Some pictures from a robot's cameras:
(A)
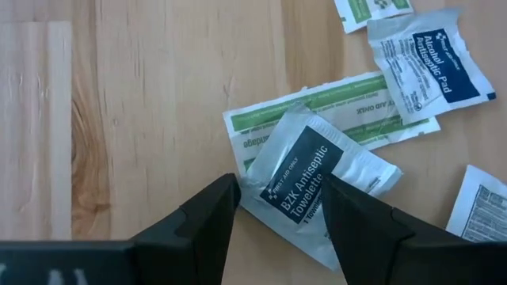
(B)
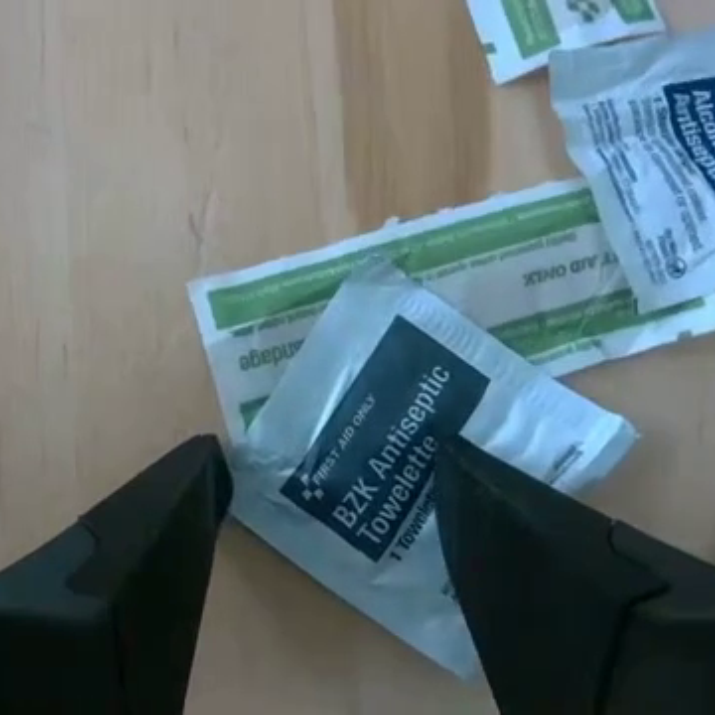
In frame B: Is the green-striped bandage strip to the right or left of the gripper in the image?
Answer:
right
